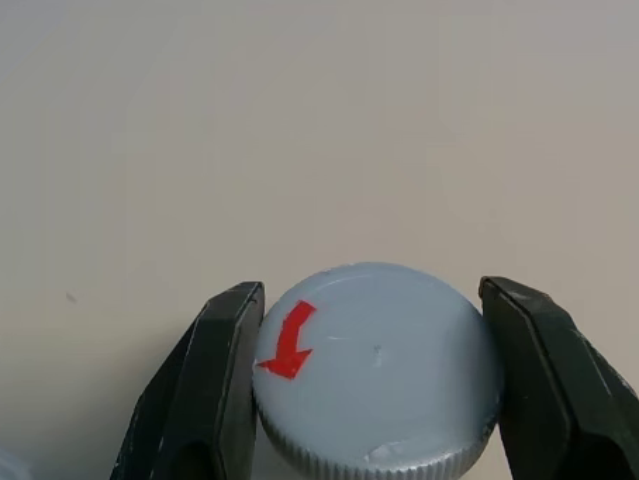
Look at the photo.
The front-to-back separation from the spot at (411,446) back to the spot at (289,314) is 2.2 centimetres.
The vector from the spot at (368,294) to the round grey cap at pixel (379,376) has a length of 2.1 centimetres.
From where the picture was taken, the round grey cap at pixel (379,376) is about 10.7 centimetres away.
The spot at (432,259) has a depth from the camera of 18.3 centimetres.
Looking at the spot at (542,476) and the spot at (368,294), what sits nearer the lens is the spot at (542,476).
